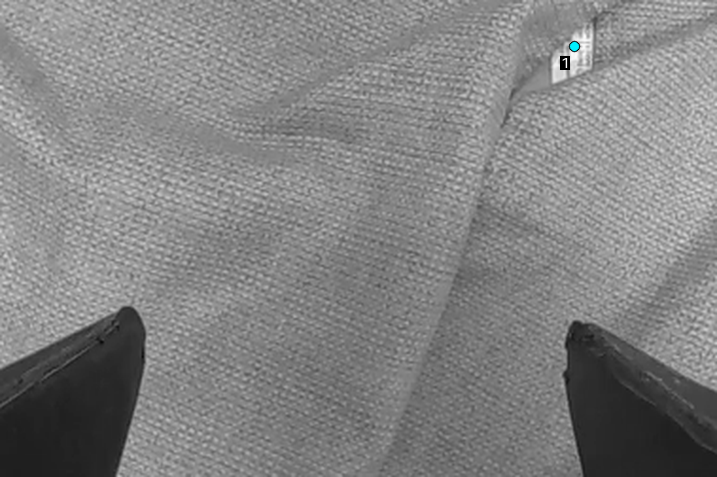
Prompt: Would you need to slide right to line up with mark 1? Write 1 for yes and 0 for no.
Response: 1

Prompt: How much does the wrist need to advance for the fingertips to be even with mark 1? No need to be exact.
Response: About 17 centimetres

